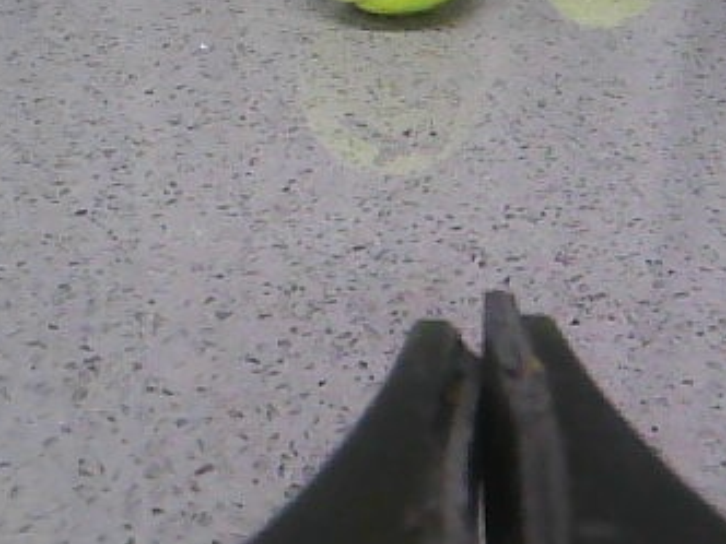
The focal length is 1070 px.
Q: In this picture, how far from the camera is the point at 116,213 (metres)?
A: 0.265m.
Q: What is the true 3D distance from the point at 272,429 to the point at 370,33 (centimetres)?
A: 18.6cm.
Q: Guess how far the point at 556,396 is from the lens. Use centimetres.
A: 9.8cm.
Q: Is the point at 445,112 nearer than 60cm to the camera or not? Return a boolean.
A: True
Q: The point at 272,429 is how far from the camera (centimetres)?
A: 20.4cm.
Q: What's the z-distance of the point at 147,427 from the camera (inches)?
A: 8.1in.
